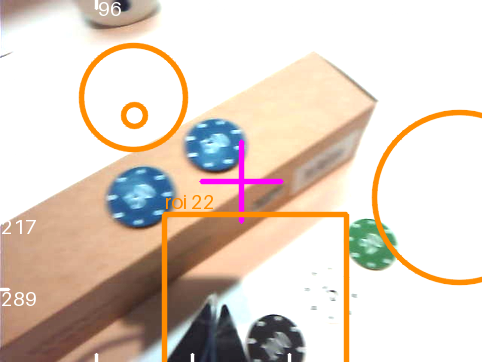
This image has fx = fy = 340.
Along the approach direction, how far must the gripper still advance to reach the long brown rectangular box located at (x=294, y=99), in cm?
approximately 16.7cm

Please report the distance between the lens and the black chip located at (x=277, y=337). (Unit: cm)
approximately 22.7cm

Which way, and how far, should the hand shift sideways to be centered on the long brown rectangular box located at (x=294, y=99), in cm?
right: 4.0cm

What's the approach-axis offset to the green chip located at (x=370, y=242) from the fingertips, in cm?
approximately 13.8cm

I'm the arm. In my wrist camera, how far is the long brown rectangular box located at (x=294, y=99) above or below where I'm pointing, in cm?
up: 1.6cm

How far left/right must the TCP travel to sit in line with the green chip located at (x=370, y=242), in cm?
right: 10.0cm

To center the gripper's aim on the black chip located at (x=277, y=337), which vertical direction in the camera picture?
down

